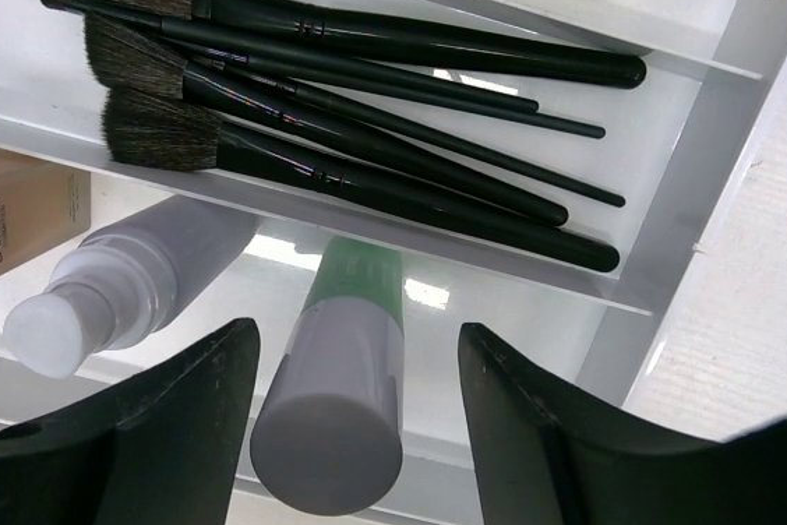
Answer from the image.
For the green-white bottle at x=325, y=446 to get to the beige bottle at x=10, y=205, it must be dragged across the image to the left.
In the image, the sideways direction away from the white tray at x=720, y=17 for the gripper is left.
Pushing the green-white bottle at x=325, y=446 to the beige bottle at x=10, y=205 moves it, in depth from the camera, farther
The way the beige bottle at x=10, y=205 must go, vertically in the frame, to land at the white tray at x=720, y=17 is up.
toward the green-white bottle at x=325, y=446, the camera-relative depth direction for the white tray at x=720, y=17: closer
